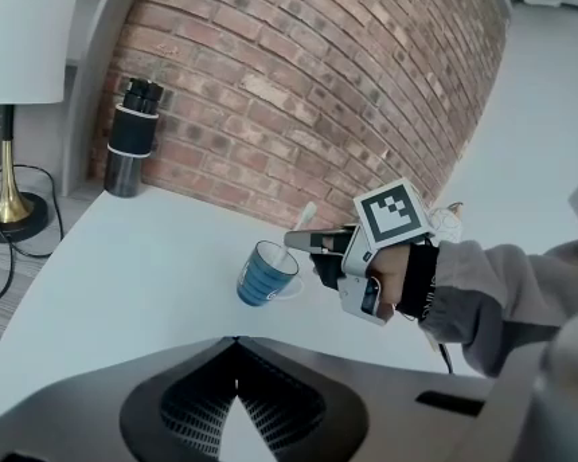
1. Find the real distance, not the image one, between the blue cup at <266, 274> and the black bottle at <129, 137>. Answer in millimeters. Reply in plain English.
They're about 350mm apart.
2. checking depth order, the blue cup at <266, 274> or point <145, 322> nearer the camera? Reply in plain English.
Point <145, 322> is closer.
3. Pick the nearer of the black bottle at <129, 137> and point <143, 188>. Reply in plain English.
The black bottle at <129, 137>.
